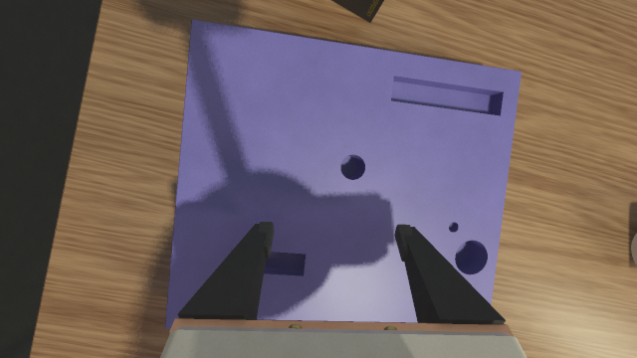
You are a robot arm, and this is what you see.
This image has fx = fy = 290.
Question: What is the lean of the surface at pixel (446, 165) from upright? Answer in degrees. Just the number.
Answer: 90

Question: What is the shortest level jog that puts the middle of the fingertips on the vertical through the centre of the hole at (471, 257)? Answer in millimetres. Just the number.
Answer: 99

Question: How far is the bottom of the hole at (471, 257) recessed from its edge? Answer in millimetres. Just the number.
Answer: 19

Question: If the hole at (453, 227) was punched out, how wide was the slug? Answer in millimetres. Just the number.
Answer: 7

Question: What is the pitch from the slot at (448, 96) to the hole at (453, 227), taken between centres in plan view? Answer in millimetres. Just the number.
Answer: 85

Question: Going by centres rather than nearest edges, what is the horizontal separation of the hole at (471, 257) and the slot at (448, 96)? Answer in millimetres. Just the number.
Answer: 107

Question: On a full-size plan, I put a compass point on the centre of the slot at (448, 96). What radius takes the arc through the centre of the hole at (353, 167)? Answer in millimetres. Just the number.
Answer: 77

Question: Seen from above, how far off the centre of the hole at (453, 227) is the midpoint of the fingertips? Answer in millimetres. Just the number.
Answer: 82

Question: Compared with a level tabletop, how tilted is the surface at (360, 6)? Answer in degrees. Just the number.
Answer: 90

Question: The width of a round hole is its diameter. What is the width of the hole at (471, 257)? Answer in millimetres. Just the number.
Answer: 23

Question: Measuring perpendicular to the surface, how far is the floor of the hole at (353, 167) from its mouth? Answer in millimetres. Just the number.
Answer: 21

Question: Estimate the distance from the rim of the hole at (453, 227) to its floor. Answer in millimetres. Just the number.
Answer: 5

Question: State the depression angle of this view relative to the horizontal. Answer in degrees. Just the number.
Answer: 83

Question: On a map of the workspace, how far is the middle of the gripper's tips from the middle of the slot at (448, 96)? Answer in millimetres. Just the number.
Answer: 111

